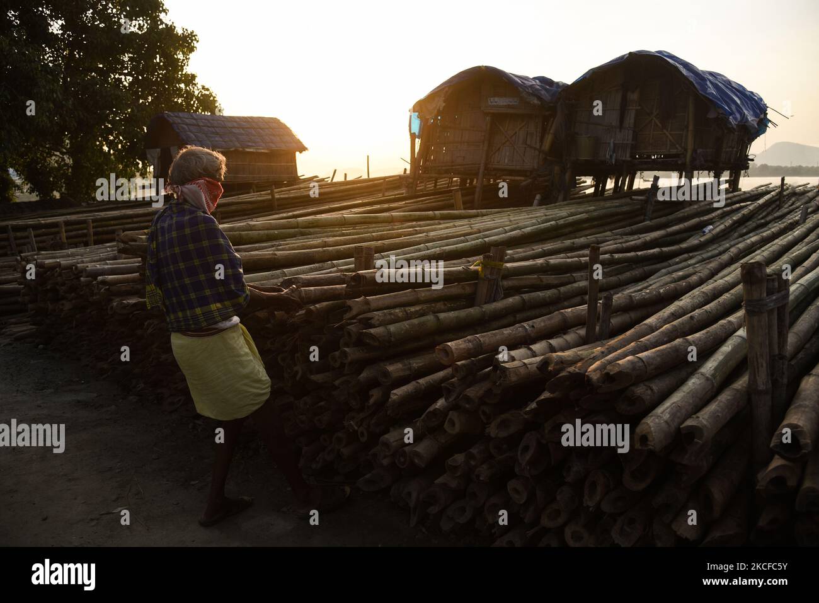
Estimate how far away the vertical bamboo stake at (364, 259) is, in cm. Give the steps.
Edge pixels: (364, 245), (364, 270)
Physical size ~ 22.5 cm
Size in pixels = 270 - 245 = 25 px
Focal length ~ 570 px
Depth = focal length * physical size / size in pixels = 570 * 22.5 / 25 = 513.0 cm
